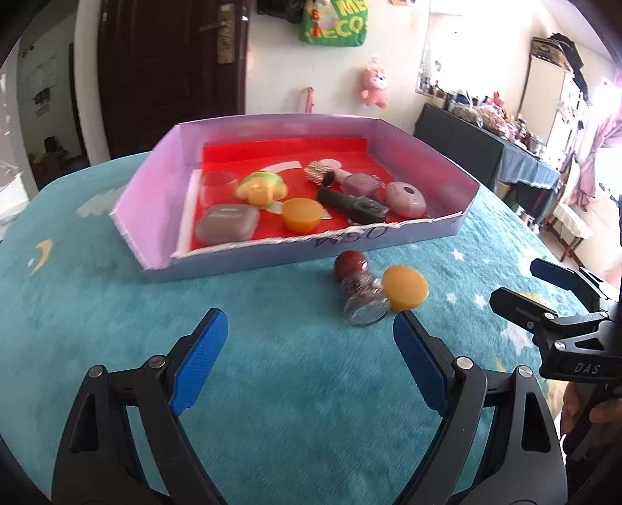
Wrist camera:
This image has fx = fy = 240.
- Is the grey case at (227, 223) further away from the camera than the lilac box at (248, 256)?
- yes
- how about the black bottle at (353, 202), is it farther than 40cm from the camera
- no
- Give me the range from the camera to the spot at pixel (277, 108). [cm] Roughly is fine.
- Maybe 109cm.
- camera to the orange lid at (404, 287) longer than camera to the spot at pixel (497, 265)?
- no
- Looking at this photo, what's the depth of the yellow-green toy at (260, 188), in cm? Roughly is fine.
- It's about 21cm away.
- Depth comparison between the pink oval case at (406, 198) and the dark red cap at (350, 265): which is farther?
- Looks like the pink oval case.
